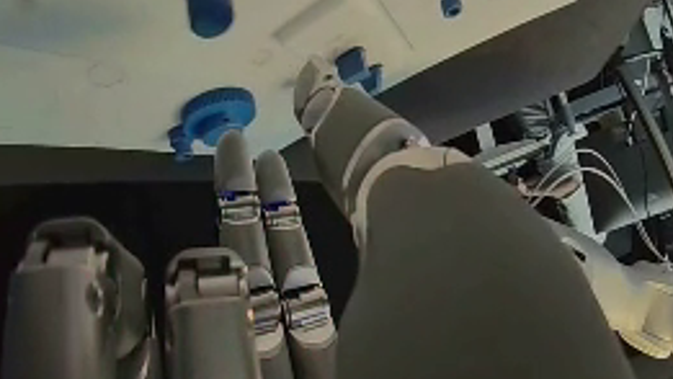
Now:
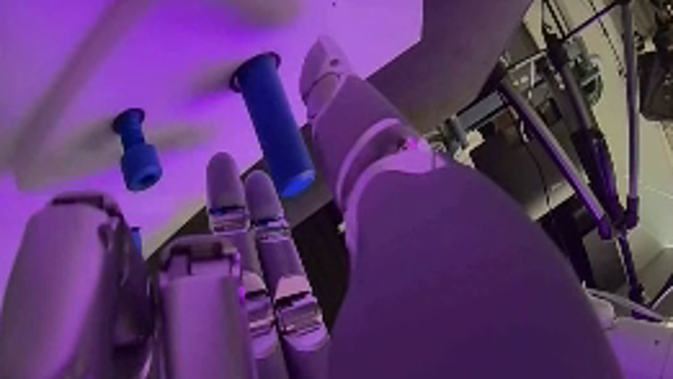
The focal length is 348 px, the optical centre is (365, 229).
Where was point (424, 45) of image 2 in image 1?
[574, 7]
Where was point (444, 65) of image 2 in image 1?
[582, 31]
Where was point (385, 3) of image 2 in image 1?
out of view
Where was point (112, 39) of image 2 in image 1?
out of view
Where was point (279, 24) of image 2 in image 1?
out of view
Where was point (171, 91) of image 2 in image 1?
out of view
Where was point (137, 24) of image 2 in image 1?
out of view
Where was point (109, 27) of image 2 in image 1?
out of view
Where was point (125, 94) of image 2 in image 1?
out of view
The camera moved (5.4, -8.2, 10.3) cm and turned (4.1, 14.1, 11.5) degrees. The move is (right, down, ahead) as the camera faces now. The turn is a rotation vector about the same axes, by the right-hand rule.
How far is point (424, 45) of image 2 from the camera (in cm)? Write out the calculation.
In image 1: (574, 7)
Lens distortion: too large to triangulate
Depth ~ 23.6 cm
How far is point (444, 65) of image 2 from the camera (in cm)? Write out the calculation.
In image 1: (582, 31)
Lens distortion: too large to triangulate
Depth ~ 31.2 cm
